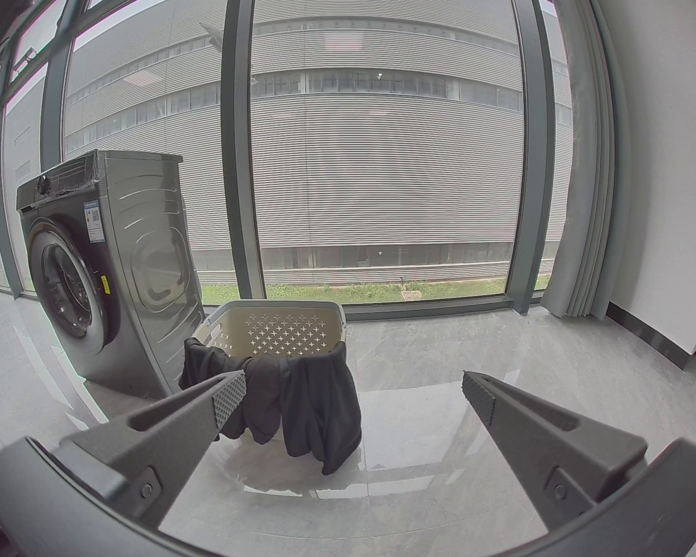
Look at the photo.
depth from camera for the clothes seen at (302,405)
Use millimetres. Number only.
478
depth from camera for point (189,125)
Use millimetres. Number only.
865
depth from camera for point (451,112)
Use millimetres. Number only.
911
